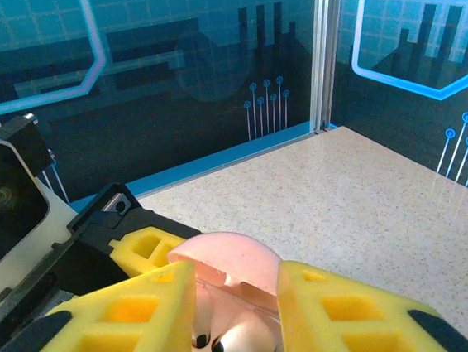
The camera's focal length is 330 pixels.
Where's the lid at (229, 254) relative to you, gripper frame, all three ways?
Left 0.2 centimeters; up 0.0 centimeters; forward 0.9 centimeters.
